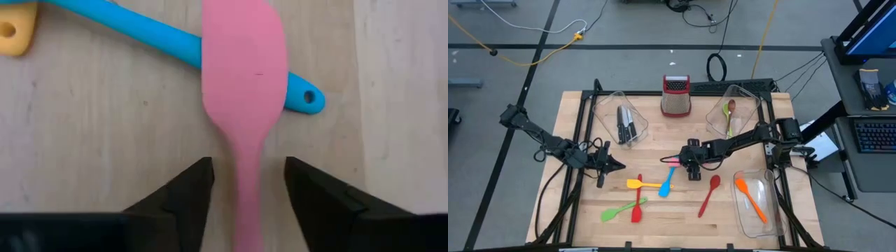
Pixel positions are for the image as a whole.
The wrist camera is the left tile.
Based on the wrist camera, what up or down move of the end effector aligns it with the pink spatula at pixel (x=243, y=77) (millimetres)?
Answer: up: 44
